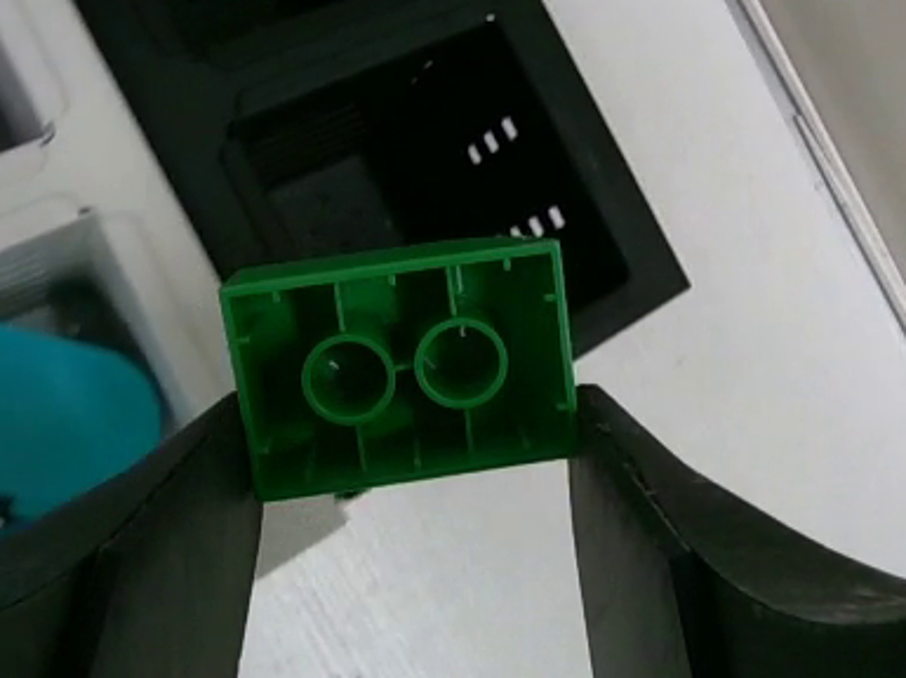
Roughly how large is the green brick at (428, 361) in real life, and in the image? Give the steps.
Real size ~ 4.7 cm
Edges: (239, 389), (567, 342)
Size in pixels = sqrt((567 - 239)**2 + (389 - 342)**2) = 331 px
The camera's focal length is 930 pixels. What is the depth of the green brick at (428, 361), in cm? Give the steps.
Depth = focal length * real size / size in pixels = 930 * 4.7 / 331 = 13.2 cm
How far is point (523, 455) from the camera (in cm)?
13.5
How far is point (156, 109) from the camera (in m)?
0.201
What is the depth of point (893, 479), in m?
0.423
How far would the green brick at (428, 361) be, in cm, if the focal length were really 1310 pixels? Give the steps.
Depth = focal length * real size / size in pixels = 1310 * 4.7 / 331 = 18.6 cm
